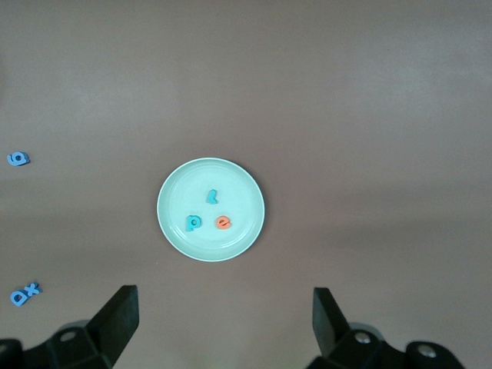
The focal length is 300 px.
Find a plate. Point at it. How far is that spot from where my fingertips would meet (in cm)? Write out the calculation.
Where the fingertips would meet: pixel (228, 294), depth ≈ 16.4 cm
Plate: pixel (211, 204), depth ≈ 56.8 cm
Forward = object depth - fingertip depth = 56.8 - 16.4 = 40.4 cm
Right of the fingertips ≈ -6.0 cm
Down from the fingertips ≈ -2.5 cm
Distance = √(forward² + right² + down²) = √(40.4² + (-6.0)² + (-2.5)²) = 40.9 cm
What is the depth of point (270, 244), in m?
0.586
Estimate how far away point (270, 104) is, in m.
0.537
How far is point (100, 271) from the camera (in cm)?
60.4
